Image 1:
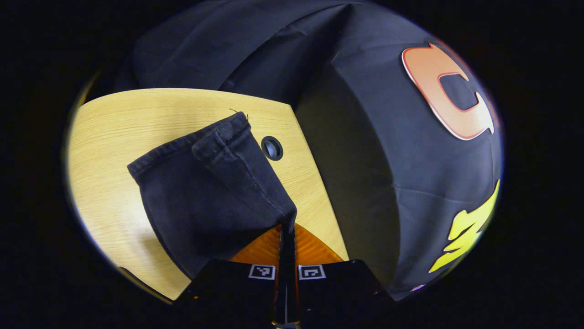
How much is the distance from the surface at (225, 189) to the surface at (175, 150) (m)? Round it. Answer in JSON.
{"result_m": 0.08}
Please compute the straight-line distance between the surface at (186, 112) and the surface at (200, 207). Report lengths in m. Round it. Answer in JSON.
{"result_m": 0.15}
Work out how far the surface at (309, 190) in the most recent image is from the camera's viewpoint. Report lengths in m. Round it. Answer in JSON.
{"result_m": 0.32}
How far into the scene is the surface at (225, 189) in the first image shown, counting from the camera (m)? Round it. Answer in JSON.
{"result_m": 0.15}
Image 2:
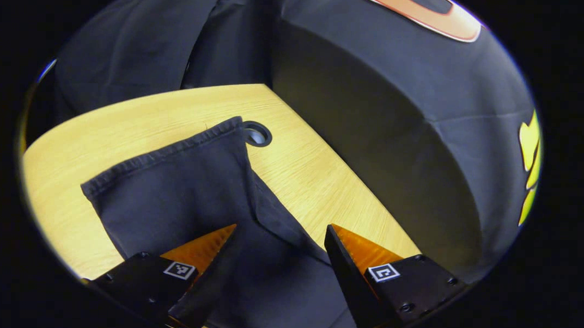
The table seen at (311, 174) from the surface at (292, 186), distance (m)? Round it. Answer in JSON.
{"result_m": 0.05}
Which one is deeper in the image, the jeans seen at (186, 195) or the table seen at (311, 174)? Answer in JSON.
{"result": "table"}
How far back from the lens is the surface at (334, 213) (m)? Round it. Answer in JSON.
{"result_m": 0.23}
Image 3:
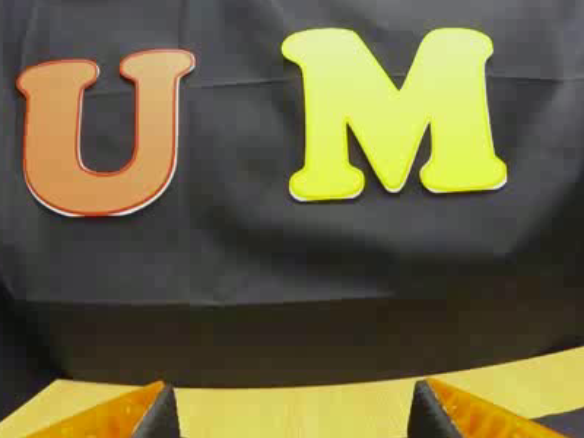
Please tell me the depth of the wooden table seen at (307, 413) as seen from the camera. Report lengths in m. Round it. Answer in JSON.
{"result_m": 0.57}
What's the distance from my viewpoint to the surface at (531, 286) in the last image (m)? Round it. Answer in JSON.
{"result_m": 0.70}
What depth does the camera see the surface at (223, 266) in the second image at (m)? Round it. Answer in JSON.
{"result_m": 0.09}
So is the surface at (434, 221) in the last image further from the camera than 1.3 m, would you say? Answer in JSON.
{"result": false}
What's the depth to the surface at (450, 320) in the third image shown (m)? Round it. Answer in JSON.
{"result_m": 0.70}
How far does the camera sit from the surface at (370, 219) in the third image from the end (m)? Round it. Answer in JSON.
{"result_m": 0.28}
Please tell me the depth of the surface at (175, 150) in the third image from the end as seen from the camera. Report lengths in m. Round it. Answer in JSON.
{"result_m": 0.13}
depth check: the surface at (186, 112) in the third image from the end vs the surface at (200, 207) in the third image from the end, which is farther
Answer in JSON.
{"result": "surface at (186, 112) in the third image from the end"}
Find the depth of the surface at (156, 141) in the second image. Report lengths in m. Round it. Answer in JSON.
{"result_m": 0.15}
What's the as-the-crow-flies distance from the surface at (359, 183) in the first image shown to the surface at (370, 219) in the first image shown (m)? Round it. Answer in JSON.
{"result_m": 0.10}
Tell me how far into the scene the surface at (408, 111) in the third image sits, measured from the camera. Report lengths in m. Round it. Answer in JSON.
{"result_m": 0.68}
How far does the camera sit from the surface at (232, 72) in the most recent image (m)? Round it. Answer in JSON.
{"result_m": 0.67}
